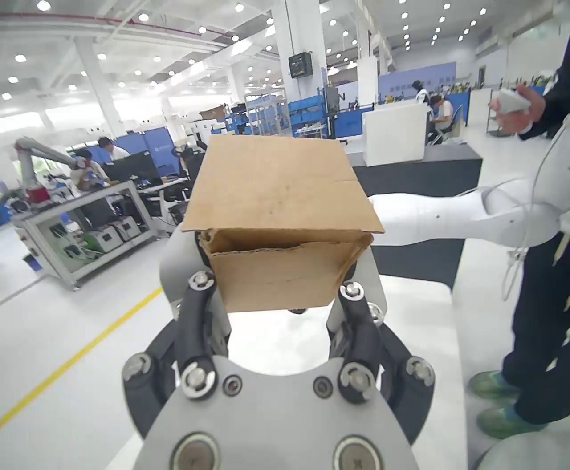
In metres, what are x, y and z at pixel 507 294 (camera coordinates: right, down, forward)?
(1.440, 0.359, 1.222)

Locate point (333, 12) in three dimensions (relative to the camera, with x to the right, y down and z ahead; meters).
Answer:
(1.617, -6.570, 5.742)

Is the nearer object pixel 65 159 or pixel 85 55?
pixel 65 159

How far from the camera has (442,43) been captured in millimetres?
5888

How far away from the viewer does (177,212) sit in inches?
114.28

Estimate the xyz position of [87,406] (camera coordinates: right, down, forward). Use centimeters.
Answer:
(-114.1, 100.7, 114.6)

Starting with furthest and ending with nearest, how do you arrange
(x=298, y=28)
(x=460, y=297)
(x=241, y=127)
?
1. (x=241, y=127)
2. (x=298, y=28)
3. (x=460, y=297)

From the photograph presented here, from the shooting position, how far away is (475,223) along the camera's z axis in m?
0.367

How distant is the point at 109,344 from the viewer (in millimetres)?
1539

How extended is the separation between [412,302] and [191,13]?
24.927 ft

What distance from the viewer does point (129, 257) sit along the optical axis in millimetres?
2785

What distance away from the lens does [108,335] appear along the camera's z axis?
1613 millimetres

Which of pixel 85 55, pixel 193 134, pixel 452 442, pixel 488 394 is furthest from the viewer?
pixel 85 55

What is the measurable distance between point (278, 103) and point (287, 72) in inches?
64.12

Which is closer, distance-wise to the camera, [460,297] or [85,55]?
[460,297]

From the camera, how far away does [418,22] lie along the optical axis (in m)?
5.450

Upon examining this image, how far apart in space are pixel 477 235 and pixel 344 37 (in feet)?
29.222

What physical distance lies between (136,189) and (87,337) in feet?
6.241

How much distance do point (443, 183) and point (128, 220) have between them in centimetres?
329.7

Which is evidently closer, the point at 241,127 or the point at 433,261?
the point at 433,261

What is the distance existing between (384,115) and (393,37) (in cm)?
861.8

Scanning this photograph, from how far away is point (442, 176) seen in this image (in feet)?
3.029

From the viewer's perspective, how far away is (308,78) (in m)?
6.697
